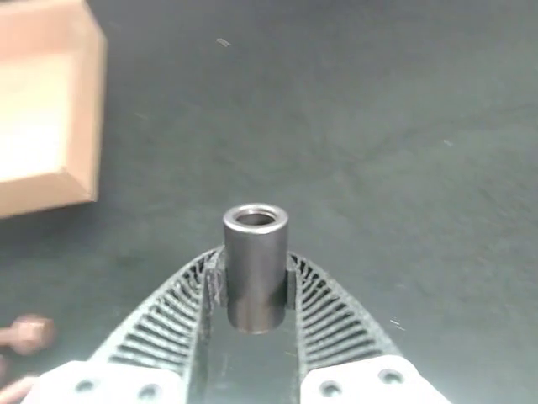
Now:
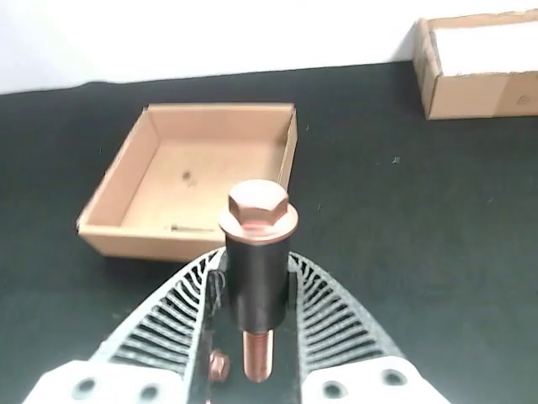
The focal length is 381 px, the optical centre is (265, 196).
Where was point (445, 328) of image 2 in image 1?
[298, 206]
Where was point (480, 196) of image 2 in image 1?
[317, 59]
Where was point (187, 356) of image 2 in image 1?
on the gripper
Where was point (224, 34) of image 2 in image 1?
out of view
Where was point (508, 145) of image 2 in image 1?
out of view
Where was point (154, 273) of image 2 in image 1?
out of view
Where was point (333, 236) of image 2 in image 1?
[168, 141]
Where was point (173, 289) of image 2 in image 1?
on the gripper
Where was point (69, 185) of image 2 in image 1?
out of view
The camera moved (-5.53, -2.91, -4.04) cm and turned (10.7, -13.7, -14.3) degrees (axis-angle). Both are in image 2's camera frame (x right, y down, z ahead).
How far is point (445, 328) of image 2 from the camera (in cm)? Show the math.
In image 1: (298, 206)
Lens distortion: small
Corrected for the turn = (298, 206) rotated by (-10.7, 13.7, 14.3) degrees = (382, 301)
Parallax in x = 382 - 445 = -63 px
Pixels from centre = 382 - 265 = 117 px
Depth = (focal length * move right - pixels from centre * move ahead) / parallax = (381 * (-5.53) - 117 * (-4.04)) / (-63) = (-2106.93 - (-472.68)) / (-63) = -1634.25 / (-63) = 25.9 cm
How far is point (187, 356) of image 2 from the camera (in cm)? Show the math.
In image 1: it moves with the camera, so can't triangulate
Estimated depth: about 8.4 cm
